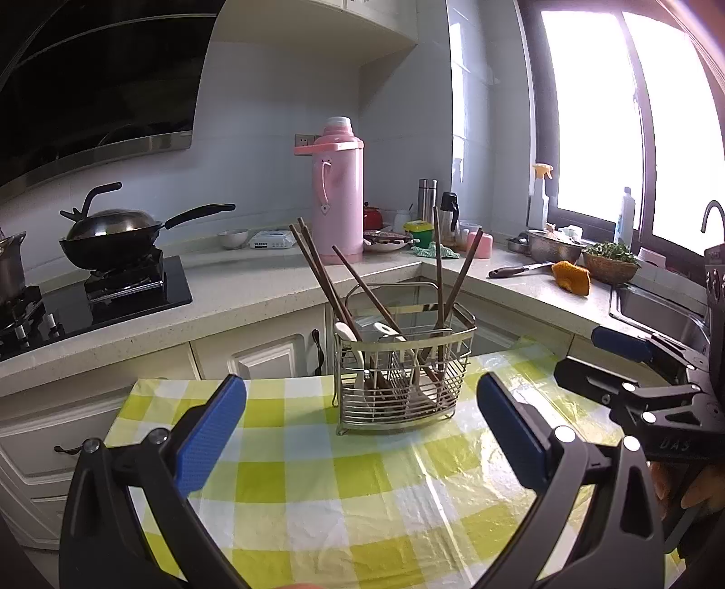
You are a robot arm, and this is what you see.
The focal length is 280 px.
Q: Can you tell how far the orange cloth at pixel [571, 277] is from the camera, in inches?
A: 21.8
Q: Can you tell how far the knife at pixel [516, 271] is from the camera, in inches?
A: 24.9
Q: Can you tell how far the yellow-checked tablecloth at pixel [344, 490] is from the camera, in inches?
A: 9.8
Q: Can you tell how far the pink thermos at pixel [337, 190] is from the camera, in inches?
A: 24.4
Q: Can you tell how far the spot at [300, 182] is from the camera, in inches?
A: 41.7
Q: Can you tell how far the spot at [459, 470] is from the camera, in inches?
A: 10.5
